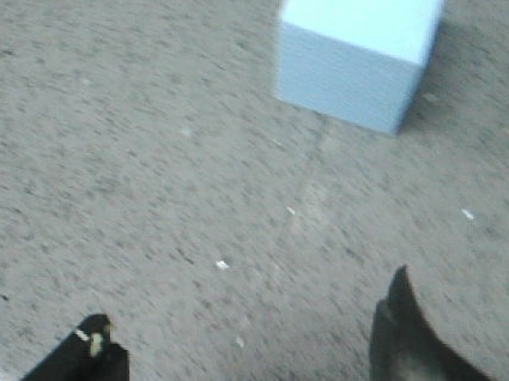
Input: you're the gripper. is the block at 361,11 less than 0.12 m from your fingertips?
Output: No
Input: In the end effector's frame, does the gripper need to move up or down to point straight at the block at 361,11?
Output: Up
